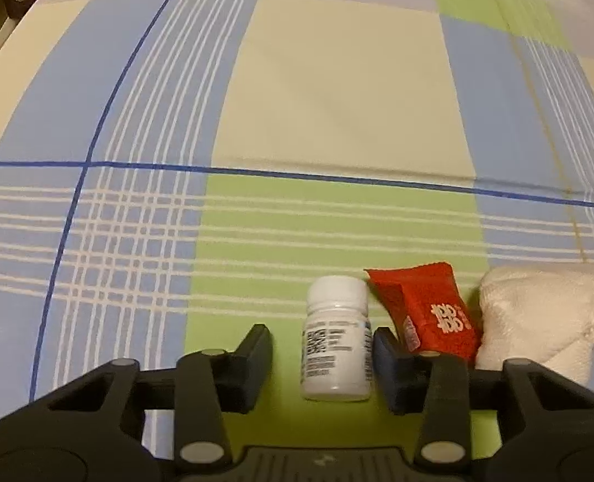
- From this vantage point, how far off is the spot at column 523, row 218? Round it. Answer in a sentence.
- Its depth is about 21 cm.
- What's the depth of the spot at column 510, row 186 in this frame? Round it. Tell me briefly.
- Roughly 22 cm from the viewpoint.
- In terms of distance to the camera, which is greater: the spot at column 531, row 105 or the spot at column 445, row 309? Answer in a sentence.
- The spot at column 531, row 105 is deeper.
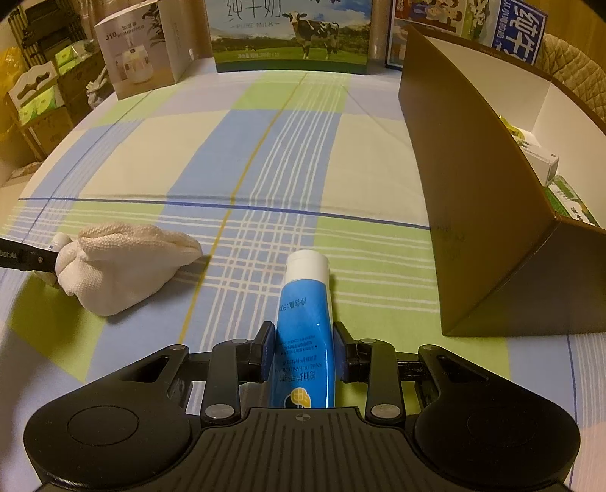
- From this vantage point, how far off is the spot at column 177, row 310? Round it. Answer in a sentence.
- Its depth is about 18 cm.
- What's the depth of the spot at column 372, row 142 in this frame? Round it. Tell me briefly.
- Roughly 28 cm from the viewpoint.
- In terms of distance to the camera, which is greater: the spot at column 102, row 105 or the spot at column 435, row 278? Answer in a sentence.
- The spot at column 102, row 105 is deeper.
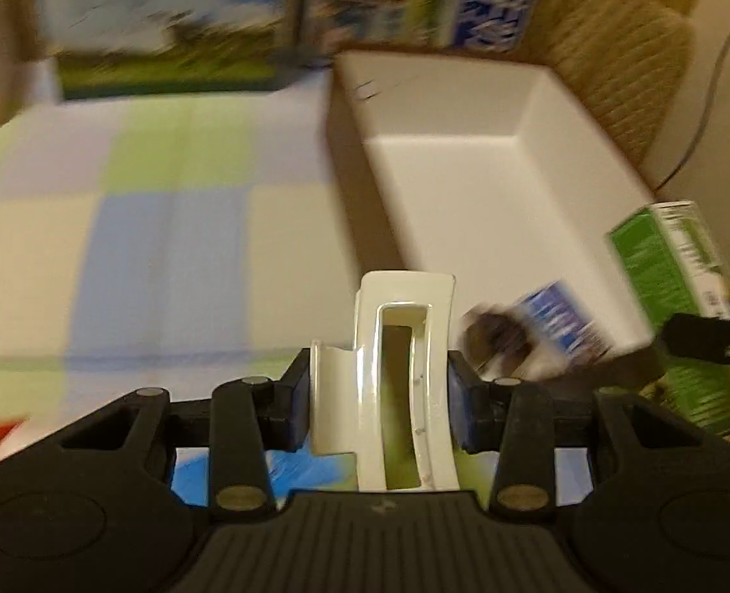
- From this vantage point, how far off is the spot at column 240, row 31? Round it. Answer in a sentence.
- Its depth is about 45 cm.
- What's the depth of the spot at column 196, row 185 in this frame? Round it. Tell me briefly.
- Roughly 43 cm from the viewpoint.
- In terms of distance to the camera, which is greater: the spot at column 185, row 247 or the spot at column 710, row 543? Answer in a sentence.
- The spot at column 185, row 247 is deeper.
